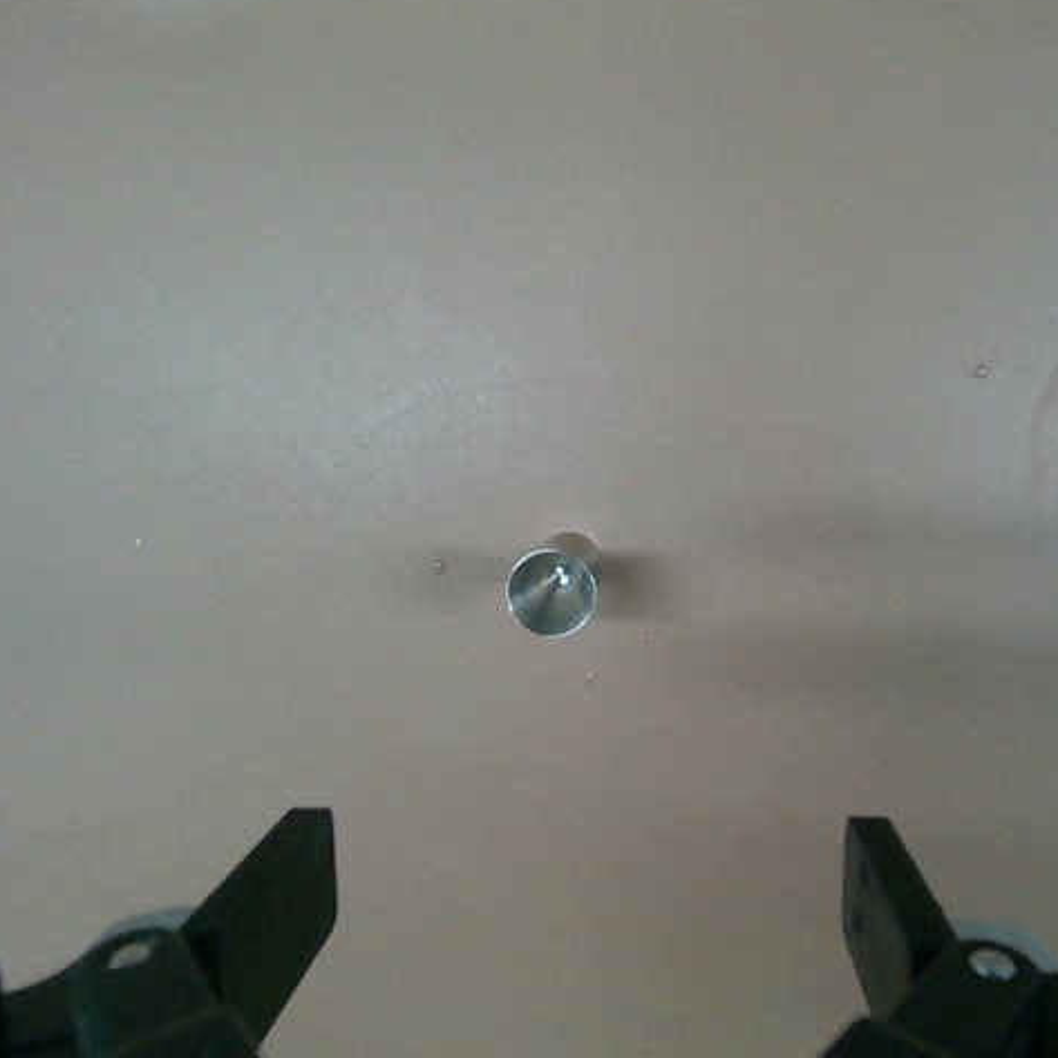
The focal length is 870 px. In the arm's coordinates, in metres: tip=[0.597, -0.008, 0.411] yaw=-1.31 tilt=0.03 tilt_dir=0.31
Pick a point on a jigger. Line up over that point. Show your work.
Jigger: pixel (551, 593)
Going straight down, the gripper lands at: (631, 585)
Error right in the image ≈ -0.042 m
Error up in the image ≈ 0.009 m
Image right, in the arm's axes = (cos(yaw), sin(yaw)) = (cos(-1.31), sin(-1.31)) = (0.258, -0.966)
Image up, in the arm's axes = (-sin(yaw), cos(yaw)) = (0.966, 0.258)
Move = error right · image right + error up · image up = -0.042 · (0.258, -0.966) + 0.009 · (0.966, 0.258) = (-0.002, 0.043) m
Target = tip + move = (0.597, -0.008) + (-0.002, 0.043) = (0.595, 0.035) m
Length of the move = √((-0.002)² + 0.043²) = 0.043 m
Lined up already (within 0.02 m)? 0.043 ≥ 0.02, so no
